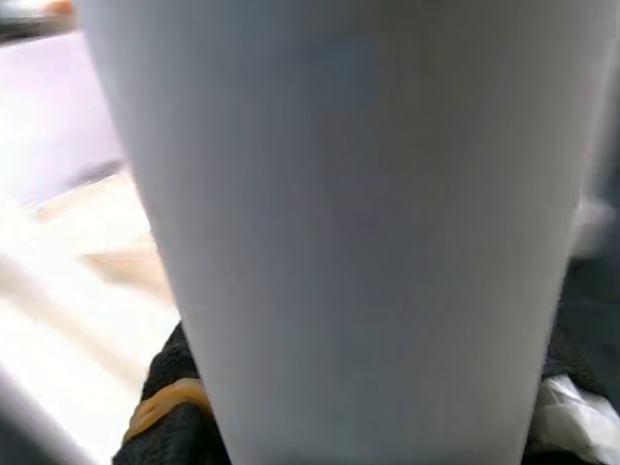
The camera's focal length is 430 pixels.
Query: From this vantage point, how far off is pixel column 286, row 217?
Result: ~4.4 centimeters
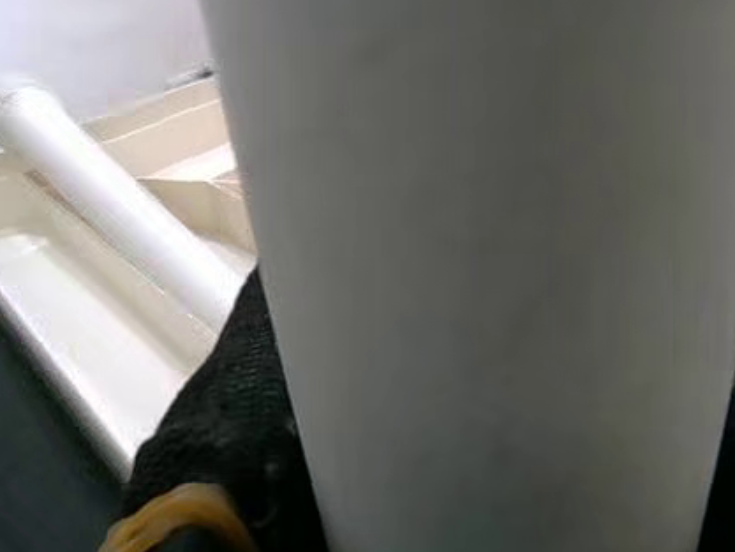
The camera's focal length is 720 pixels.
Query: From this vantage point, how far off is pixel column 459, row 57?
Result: ~4.7 centimeters
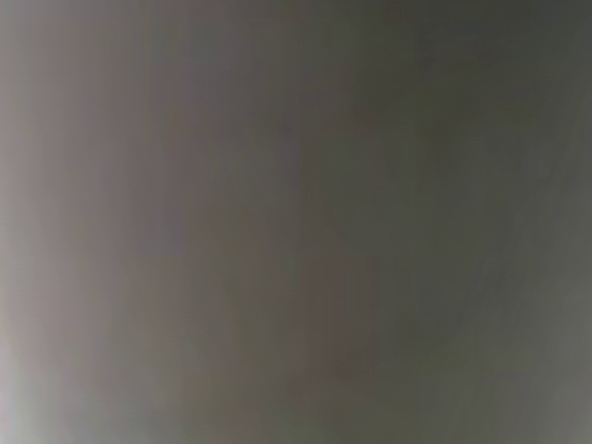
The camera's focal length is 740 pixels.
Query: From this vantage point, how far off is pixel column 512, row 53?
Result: ~4.2 centimeters
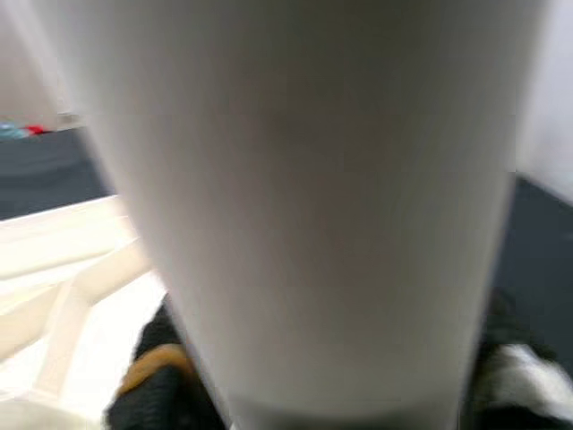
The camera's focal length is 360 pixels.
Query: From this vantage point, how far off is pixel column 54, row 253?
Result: ~28.8 centimeters
